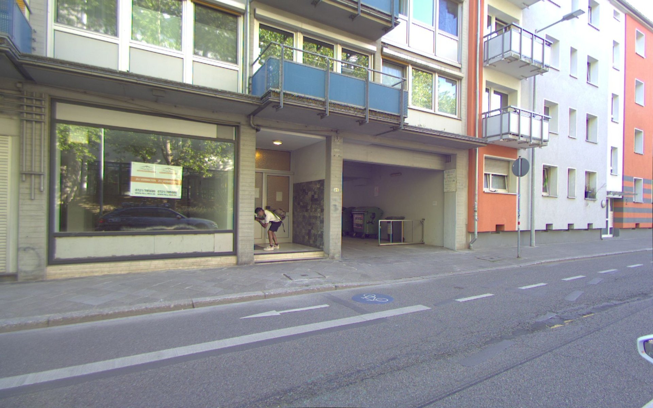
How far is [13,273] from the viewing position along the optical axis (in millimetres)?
6095

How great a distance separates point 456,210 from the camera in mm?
12158

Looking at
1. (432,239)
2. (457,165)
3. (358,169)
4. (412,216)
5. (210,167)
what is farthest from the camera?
(358,169)

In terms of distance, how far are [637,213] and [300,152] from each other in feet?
70.7

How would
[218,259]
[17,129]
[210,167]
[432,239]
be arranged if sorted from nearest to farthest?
[17,129] → [218,259] → [210,167] → [432,239]

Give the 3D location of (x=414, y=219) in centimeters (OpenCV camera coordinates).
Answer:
(359, 54, 1401)

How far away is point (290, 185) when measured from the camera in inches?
454

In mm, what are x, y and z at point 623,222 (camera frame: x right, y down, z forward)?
(16779, 889, 19064)

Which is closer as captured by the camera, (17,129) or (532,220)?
(17,129)

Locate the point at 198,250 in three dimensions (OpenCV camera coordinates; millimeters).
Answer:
(-3037, 981, 7759)

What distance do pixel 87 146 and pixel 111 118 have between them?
5.41 m

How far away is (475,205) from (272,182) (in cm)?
745

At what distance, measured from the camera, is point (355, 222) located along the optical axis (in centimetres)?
1569

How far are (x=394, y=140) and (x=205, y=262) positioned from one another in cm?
657

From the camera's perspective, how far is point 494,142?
12943mm

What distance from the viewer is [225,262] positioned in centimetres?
807

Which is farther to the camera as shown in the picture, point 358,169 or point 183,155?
point 358,169

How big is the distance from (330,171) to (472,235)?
20.1 feet

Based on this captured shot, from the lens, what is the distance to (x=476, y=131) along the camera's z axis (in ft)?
40.8

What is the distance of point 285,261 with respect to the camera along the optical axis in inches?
343

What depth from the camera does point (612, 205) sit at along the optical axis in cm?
1895

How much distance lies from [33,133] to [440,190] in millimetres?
11817

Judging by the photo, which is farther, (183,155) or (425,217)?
(425,217)
